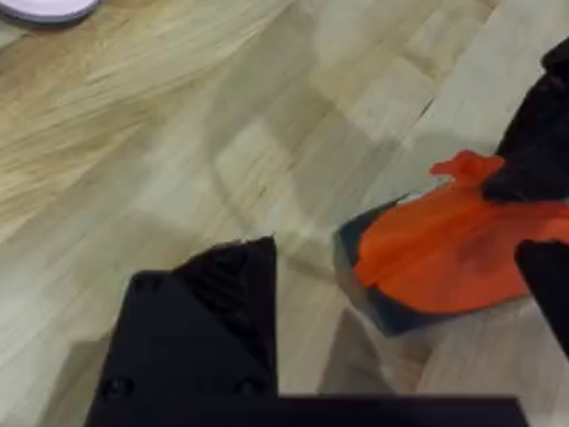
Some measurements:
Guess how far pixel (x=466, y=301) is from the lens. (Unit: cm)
30.0 cm
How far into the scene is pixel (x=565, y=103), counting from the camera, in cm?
23.7 cm
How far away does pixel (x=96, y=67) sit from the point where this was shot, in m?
0.330 m
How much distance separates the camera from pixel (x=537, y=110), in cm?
25.2 cm
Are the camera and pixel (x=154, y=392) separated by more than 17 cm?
no
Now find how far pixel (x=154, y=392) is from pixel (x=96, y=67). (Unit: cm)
27.5 cm
